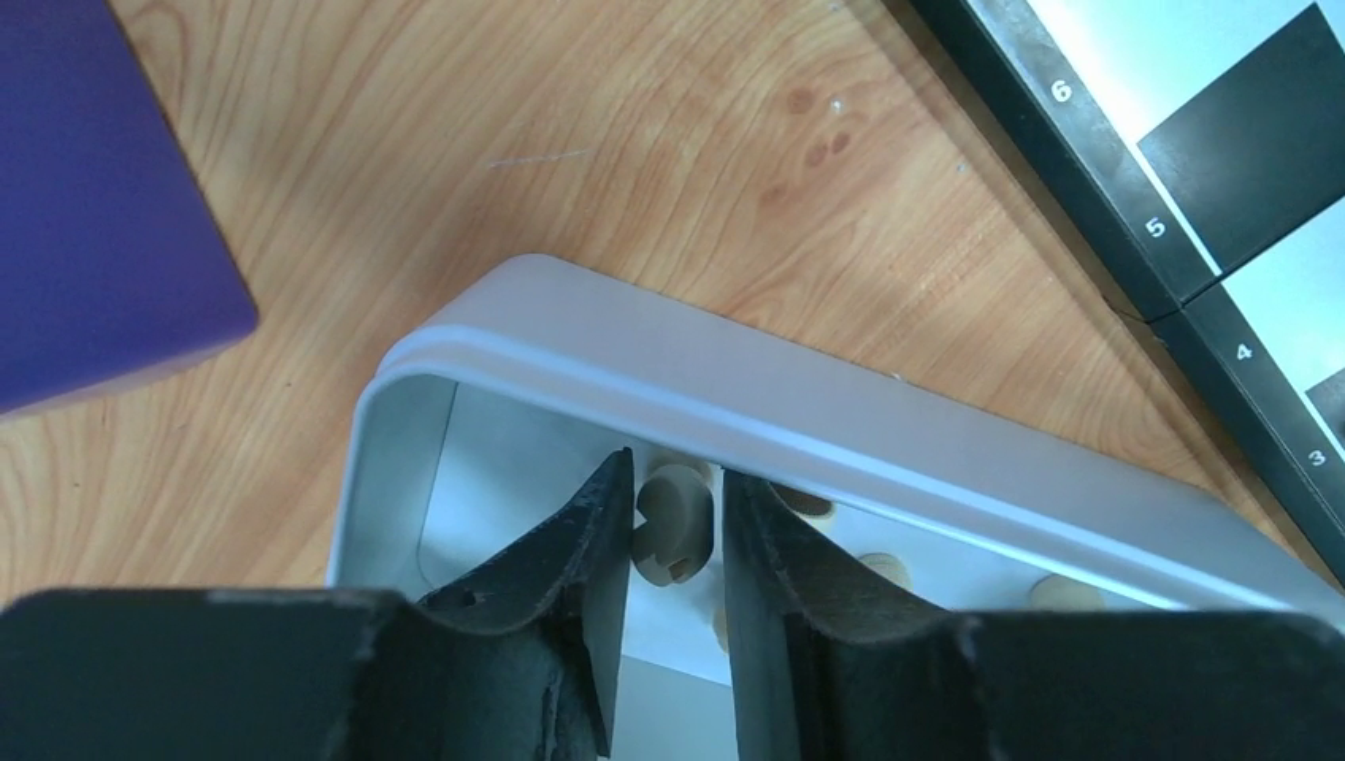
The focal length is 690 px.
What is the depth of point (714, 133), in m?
0.137
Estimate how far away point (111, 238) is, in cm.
12.5
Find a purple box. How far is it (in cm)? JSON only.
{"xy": [124, 294], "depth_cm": 12.5}
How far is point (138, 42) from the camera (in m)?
0.135
